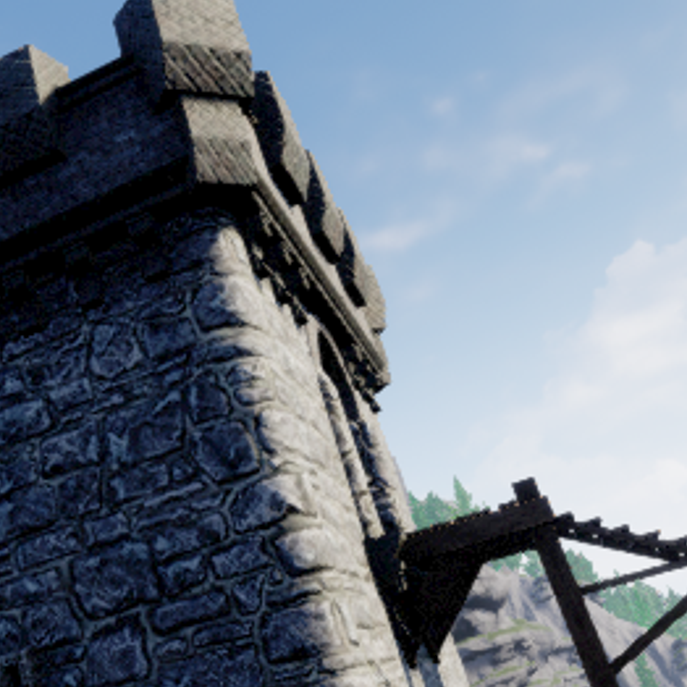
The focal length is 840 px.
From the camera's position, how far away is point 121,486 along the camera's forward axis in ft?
33.2

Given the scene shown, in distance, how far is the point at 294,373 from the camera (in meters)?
11.8

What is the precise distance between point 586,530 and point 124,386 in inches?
284

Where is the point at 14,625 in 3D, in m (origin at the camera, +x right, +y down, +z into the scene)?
(-4.11, 3.51, 9.87)

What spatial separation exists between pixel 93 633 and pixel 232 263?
16.2 ft

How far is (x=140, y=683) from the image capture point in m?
9.33

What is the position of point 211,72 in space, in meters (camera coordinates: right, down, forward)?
(-1.85, -3.68, 11.21)

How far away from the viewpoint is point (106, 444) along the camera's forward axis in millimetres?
10358

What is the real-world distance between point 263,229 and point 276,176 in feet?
6.64

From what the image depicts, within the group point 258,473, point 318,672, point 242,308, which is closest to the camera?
point 318,672

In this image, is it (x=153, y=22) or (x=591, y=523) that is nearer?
(x=153, y=22)

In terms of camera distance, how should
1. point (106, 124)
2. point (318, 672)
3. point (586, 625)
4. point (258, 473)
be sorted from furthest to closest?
point (586, 625), point (106, 124), point (258, 473), point (318, 672)

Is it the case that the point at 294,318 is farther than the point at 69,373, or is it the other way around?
the point at 294,318

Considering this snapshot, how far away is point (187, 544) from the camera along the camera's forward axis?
9718 mm

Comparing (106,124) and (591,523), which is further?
(591,523)

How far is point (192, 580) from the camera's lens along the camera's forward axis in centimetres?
957

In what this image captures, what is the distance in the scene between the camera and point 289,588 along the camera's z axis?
931 centimetres

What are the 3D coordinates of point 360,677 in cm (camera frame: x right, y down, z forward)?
(11, 359, 917)

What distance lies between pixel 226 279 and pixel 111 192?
1.99m

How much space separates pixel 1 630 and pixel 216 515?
316cm

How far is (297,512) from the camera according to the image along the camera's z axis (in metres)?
9.66

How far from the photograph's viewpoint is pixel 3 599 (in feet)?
32.8

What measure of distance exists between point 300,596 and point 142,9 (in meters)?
8.01
